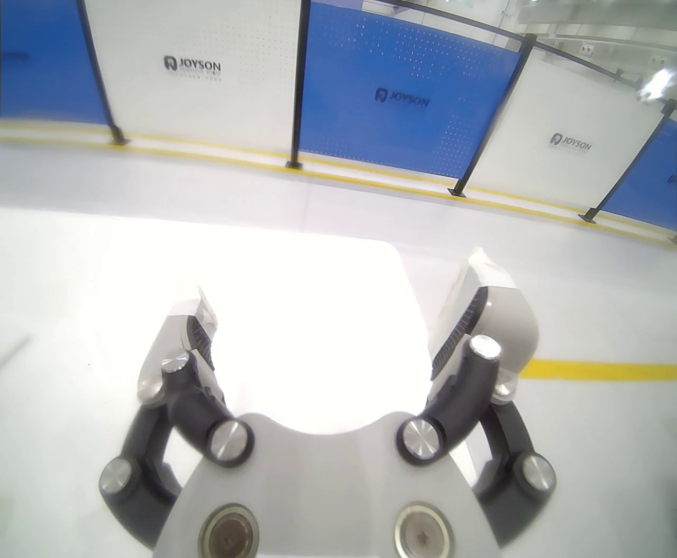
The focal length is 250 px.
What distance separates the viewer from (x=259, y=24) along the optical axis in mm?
1524

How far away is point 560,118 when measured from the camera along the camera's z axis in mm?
1789

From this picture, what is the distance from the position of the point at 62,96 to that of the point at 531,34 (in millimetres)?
3405

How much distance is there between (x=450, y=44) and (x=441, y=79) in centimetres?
20.2

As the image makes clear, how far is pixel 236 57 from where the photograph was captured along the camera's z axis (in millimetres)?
1644

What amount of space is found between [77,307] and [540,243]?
2.519 m

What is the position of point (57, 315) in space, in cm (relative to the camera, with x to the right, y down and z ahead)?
(-32.2, 5.5, 28.3)

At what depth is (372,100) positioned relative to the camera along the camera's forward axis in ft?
5.865

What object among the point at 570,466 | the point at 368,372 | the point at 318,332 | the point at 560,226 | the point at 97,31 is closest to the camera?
the point at 368,372

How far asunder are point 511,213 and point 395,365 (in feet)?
8.053

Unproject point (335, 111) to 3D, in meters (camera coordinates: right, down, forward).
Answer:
(0.030, -1.163, 1.850)

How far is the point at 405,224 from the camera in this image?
5.799ft

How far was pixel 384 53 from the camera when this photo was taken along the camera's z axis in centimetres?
160.3

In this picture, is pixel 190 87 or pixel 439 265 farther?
pixel 190 87

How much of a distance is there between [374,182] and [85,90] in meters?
2.318

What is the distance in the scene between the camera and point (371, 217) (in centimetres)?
175.1

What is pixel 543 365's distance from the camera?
1.194m

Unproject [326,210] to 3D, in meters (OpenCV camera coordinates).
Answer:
(-0.035, -0.401, 1.729)

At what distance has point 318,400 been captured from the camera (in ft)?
0.857

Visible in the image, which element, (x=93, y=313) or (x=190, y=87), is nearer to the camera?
(x=93, y=313)

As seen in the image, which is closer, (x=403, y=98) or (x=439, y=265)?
(x=439, y=265)

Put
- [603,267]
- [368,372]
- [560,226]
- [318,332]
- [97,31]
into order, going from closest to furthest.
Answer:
1. [368,372]
2. [318,332]
3. [97,31]
4. [603,267]
5. [560,226]

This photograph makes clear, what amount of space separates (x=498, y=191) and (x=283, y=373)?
8.711 ft
